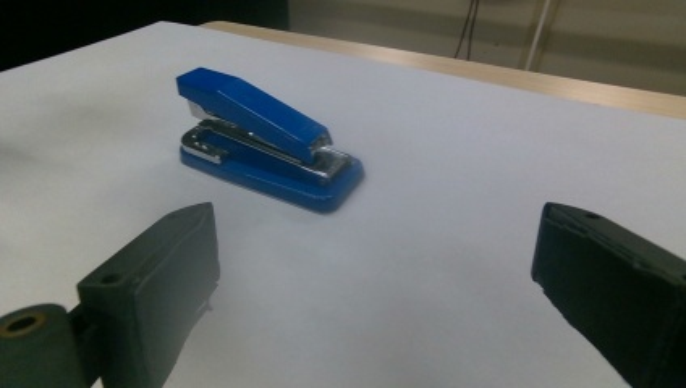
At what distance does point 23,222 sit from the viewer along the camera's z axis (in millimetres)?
216

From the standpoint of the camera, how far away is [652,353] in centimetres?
6.4

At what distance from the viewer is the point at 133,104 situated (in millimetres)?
334

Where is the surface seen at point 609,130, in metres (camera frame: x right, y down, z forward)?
(0.202, -0.048, 0.264)

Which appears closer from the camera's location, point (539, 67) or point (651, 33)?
point (651, 33)

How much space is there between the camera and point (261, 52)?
1.379ft

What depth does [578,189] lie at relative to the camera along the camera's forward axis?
21.5cm

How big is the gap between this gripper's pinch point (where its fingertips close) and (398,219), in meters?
0.096

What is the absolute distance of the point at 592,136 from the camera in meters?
0.259

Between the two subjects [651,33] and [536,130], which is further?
[651,33]

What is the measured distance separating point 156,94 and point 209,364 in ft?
0.959

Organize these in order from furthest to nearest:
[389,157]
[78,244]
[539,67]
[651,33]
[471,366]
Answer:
1. [539,67]
2. [651,33]
3. [389,157]
4. [78,244]
5. [471,366]

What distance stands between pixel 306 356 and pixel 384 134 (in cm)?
17.6

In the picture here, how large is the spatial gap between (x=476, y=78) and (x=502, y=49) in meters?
1.085

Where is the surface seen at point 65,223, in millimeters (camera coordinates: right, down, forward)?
(-170, 19, 214)

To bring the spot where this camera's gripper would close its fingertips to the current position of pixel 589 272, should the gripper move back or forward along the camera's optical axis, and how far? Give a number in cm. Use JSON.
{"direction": "back", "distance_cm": 3.6}

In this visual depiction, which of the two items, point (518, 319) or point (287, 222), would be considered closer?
point (518, 319)

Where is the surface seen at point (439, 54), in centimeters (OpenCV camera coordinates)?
(38.4, -55.4, 139.2)

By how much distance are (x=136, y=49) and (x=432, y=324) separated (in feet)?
1.625

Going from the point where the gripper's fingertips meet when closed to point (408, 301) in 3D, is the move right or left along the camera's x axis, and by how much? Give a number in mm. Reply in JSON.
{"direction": "right", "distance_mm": 22}

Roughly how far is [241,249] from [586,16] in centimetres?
140.6

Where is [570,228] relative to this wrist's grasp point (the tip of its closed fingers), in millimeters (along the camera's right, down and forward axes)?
(44, 2, -31)

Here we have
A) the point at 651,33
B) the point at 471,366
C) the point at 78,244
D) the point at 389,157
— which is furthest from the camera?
the point at 651,33

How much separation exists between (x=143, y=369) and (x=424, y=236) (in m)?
0.155

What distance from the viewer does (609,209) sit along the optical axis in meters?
0.202

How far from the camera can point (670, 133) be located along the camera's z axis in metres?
0.258

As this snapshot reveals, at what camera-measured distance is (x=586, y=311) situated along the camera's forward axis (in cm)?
7.8
